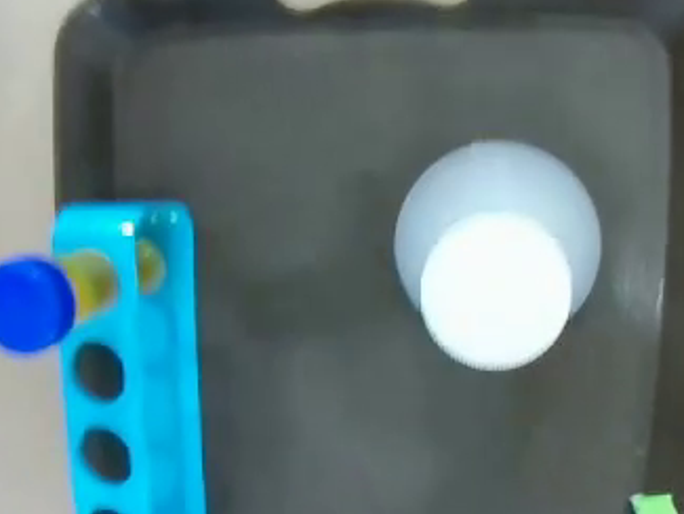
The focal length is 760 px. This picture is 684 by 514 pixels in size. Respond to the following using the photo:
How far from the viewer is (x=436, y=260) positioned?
185mm

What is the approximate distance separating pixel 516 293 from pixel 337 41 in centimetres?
18.2

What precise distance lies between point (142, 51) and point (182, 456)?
0.621ft

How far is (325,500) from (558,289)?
21.1cm

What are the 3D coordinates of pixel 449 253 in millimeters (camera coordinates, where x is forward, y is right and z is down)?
(183, 26, -1)

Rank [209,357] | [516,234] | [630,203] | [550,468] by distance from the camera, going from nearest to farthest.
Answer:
[516,234]
[630,203]
[550,468]
[209,357]

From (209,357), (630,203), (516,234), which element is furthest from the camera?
(209,357)

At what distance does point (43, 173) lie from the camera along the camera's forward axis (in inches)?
14.47

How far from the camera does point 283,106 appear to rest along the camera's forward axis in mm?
333

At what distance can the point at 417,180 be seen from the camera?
30.0cm

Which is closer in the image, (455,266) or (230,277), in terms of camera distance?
(455,266)

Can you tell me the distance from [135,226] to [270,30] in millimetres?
106

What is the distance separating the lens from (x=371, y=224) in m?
0.331

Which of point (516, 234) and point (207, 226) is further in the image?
point (207, 226)

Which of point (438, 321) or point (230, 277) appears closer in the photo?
point (438, 321)

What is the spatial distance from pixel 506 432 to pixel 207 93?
0.203 metres

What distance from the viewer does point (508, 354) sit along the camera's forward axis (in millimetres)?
184

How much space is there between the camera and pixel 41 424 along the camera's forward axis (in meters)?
0.386

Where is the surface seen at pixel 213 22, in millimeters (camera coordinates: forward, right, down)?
(334, -58, -107)

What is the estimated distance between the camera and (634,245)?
1.009 ft

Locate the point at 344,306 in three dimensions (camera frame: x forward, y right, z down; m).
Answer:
(0.338, 0.001, 0.022)

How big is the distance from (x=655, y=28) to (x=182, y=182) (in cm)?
22.0

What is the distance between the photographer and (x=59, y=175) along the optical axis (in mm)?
328
